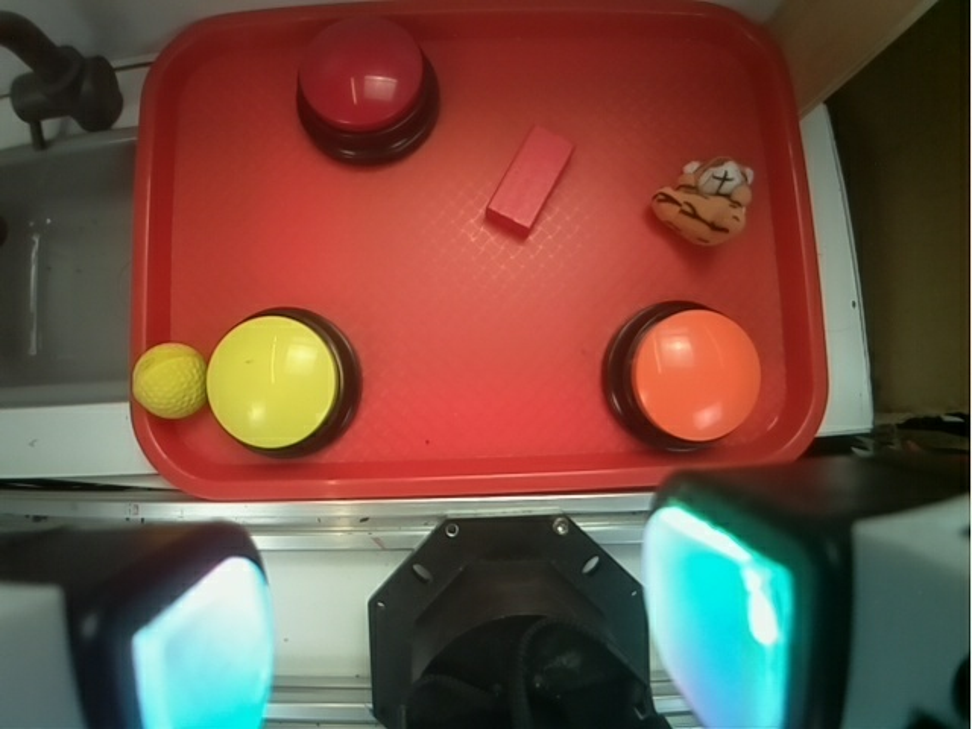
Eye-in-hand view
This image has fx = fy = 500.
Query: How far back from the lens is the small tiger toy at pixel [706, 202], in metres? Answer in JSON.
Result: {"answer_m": 0.270}
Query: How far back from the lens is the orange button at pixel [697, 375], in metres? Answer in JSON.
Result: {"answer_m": 0.256}
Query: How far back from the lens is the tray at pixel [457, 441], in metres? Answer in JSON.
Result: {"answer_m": 0.286}
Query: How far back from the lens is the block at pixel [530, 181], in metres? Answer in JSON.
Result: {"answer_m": 0.281}
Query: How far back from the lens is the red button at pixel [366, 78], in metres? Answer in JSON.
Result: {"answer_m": 0.268}
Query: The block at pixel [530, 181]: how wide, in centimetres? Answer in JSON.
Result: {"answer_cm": 2.7}
